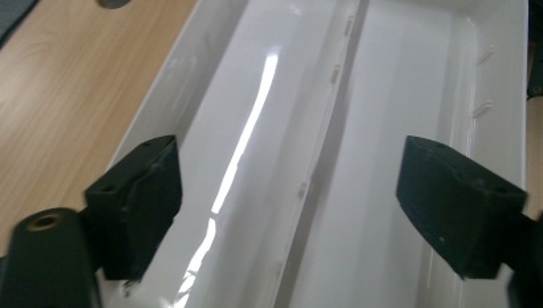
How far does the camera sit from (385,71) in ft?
0.977

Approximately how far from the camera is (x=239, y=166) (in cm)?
26.4

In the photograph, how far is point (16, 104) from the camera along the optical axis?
306 mm

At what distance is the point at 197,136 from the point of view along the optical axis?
10.76 inches

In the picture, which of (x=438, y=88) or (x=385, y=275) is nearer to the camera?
(x=385, y=275)

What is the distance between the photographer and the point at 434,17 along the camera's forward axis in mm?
320

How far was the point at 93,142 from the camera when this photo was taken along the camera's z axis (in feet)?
0.934

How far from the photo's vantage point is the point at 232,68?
0.301 m

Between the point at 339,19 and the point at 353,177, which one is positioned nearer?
the point at 353,177

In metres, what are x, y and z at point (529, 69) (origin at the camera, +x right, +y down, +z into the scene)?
(0.224, -0.073, 0.249)

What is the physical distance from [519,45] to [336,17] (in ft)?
0.561

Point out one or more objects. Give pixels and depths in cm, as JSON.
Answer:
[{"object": "bin", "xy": [389, 97], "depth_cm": 28.7}]

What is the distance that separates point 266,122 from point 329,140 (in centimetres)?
6.3

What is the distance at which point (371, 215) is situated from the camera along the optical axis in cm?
24.7

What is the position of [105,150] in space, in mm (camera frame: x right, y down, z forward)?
(-162, -3, 281)

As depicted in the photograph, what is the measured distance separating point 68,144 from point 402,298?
33.5 cm

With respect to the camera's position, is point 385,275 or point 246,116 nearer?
point 385,275

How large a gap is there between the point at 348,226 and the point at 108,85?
28.4 cm
